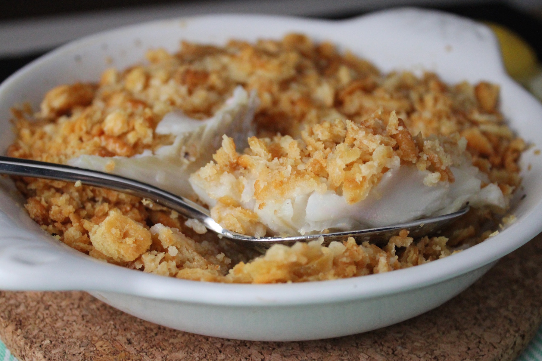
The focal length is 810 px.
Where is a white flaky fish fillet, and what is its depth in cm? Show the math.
Pixel: (366, 211)
Opposite edges: (203, 201), (502, 194)
Apparent size = √((502 - 203)² + (201 - 194)²) = 299 px
True size ≈ 8.0 cm
Depth = focal length × true size / apparent size = 810 × 8.0 / 299 = 21.7 cm
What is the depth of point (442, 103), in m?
0.27
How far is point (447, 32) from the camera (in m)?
0.31
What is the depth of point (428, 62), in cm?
31.7
